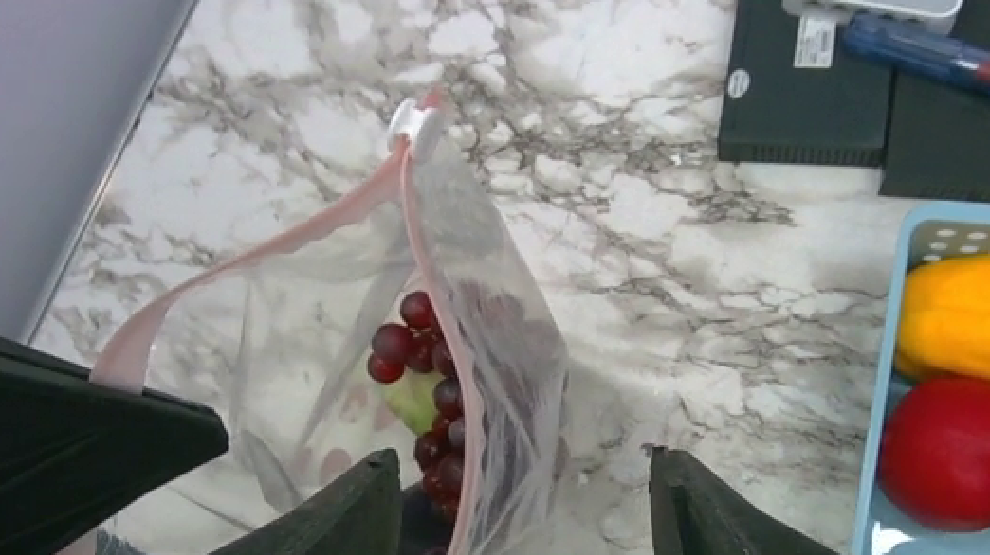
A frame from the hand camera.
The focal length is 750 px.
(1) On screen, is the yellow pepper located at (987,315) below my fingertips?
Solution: no
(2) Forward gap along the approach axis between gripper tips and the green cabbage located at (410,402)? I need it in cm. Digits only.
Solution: 17.7
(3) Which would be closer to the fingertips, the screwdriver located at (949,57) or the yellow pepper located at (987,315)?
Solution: yellow pepper
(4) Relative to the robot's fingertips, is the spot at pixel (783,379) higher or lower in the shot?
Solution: higher
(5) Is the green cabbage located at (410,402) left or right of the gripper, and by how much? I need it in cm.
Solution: left 7.6
